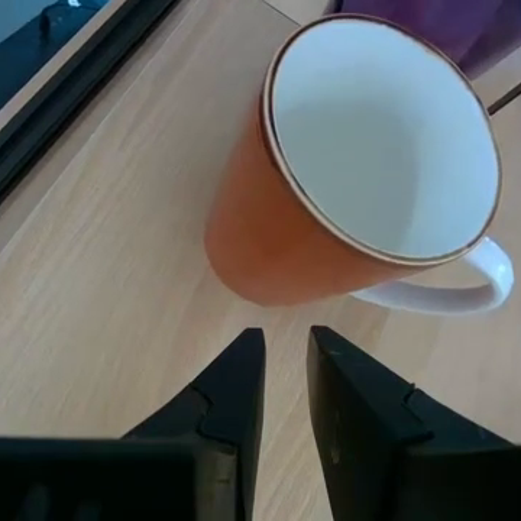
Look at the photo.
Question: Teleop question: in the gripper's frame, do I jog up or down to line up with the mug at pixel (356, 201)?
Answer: It's up.

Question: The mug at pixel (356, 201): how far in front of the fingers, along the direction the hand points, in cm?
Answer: About 5.2 centimetres, forward only.

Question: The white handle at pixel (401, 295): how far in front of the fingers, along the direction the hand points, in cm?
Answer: About 11.5 centimetres, forward only.

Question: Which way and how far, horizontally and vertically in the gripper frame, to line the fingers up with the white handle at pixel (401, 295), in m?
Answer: Go 0.067 metres right and 0.037 metres down.

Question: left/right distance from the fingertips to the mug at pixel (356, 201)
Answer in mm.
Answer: That's 26 millimetres right.

